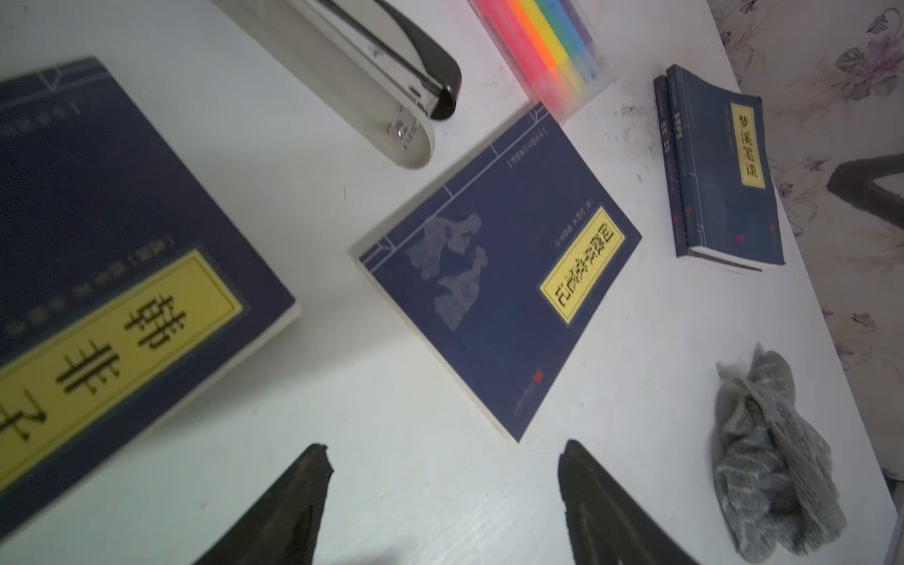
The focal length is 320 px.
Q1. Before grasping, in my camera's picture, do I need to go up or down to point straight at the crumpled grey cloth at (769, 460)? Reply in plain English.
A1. In the wrist camera image, pointing straight at the crumpled grey cloth at (769, 460) requires the gripper to move down.

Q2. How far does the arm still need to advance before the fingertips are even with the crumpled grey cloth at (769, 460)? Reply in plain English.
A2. Along where the gripper points, the separation between its tips and the crumpled grey cloth at (769, 460) is 10.0 cm.

